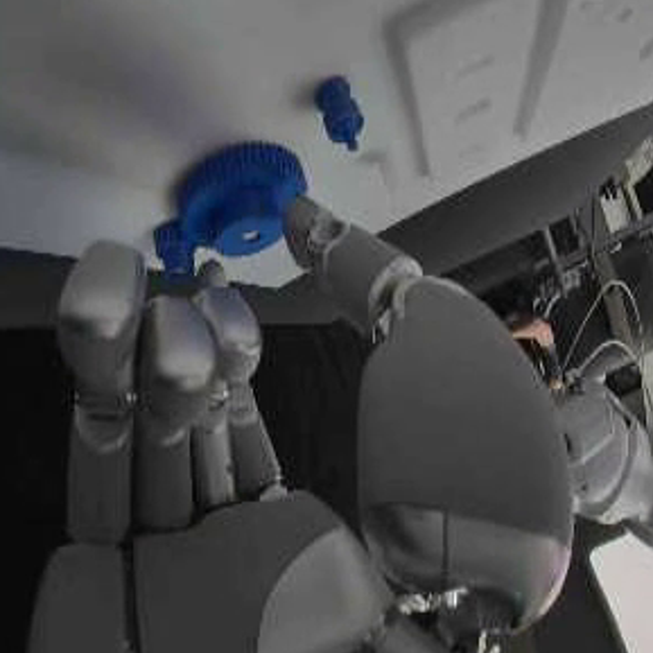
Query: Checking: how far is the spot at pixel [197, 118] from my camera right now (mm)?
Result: Roughly 88 millimeters from the viewpoint.
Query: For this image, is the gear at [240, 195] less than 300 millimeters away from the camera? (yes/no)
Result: Yes.
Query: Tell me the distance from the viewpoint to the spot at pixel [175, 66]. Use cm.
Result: Approximately 6.7 centimeters.
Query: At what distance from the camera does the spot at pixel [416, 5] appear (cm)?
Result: The spot at pixel [416, 5] sits about 7.3 centimeters away.
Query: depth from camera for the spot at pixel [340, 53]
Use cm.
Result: The camera is 8.4 centimeters from the spot at pixel [340, 53].
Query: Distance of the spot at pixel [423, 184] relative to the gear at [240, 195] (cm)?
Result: They're about 13.6 centimeters apart.
